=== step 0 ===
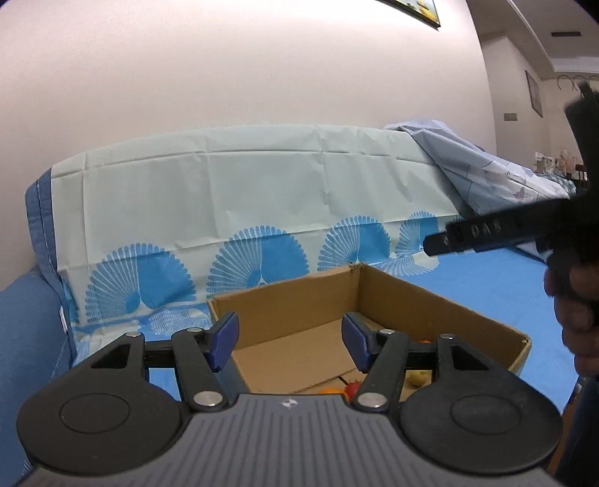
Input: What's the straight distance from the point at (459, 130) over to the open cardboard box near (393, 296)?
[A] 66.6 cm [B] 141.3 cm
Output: [B] 141.3 cm
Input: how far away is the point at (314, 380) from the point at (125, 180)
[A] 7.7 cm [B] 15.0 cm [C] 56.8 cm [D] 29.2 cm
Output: [C] 56.8 cm
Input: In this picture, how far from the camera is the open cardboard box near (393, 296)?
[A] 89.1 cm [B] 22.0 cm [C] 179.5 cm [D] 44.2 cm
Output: [D] 44.2 cm
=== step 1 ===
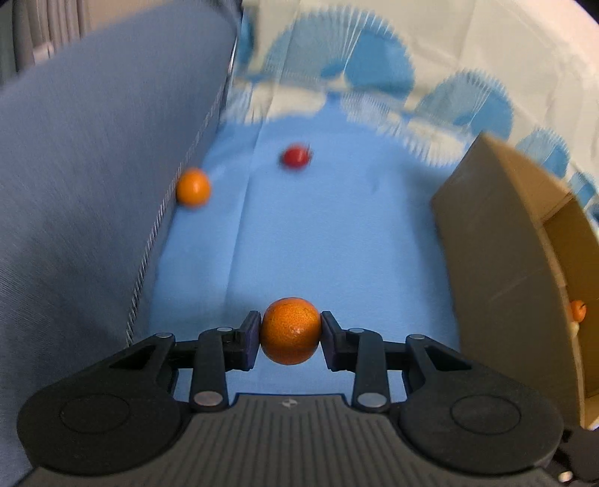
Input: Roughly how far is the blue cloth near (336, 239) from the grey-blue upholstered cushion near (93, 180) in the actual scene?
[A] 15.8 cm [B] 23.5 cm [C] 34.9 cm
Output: [B] 23.5 cm
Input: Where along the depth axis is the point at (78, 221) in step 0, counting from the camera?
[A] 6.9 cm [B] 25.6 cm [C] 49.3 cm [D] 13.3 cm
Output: [C] 49.3 cm
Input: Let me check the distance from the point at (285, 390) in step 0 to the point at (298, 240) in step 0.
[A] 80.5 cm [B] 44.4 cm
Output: [B] 44.4 cm
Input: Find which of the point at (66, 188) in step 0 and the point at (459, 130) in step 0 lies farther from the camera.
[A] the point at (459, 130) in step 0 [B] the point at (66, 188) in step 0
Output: [A] the point at (459, 130) in step 0
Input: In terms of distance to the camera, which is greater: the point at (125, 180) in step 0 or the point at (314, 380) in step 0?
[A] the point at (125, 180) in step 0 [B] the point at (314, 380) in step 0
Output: [A] the point at (125, 180) in step 0
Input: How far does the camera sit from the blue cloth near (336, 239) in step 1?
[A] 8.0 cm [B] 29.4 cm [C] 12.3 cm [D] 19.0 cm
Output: [B] 29.4 cm
